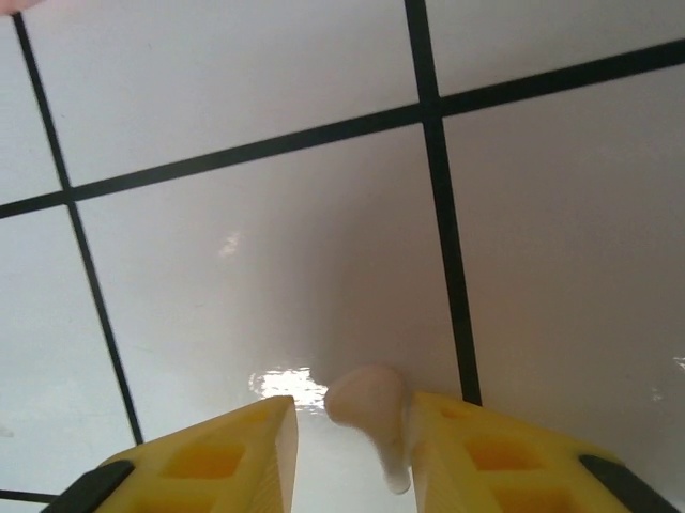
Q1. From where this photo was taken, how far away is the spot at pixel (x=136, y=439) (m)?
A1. 0.13 m

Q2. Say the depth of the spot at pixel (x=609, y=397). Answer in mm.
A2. 84 mm

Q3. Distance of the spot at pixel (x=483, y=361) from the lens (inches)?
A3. 4 in

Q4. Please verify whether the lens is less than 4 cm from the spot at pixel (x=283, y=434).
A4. nope

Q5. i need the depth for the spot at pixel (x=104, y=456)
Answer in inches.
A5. 5 in

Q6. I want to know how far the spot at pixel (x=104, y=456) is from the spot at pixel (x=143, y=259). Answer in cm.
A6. 7 cm

